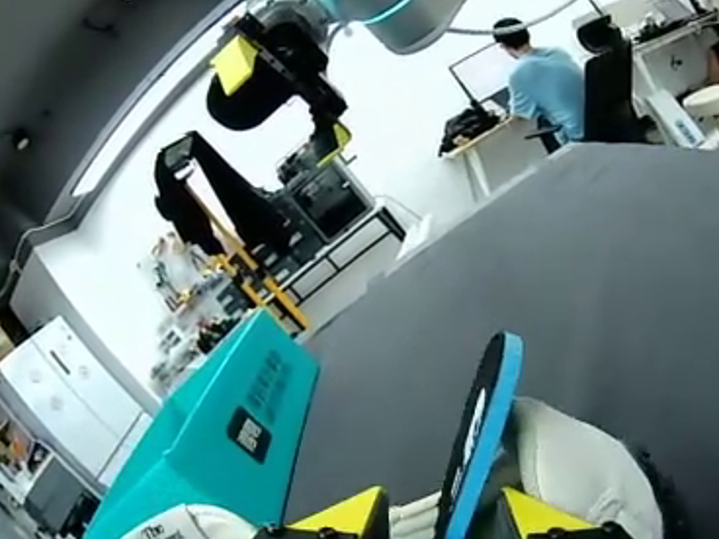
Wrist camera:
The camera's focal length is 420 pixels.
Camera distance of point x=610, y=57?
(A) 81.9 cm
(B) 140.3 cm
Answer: B
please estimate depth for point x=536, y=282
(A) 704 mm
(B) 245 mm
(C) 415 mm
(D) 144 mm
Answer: C
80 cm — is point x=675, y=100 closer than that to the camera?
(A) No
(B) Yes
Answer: A
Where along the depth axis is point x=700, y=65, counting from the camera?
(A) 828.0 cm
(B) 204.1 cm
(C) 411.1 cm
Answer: B
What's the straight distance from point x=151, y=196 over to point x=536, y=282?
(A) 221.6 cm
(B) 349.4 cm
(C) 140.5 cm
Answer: B
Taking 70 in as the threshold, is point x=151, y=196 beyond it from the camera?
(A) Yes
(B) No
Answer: A
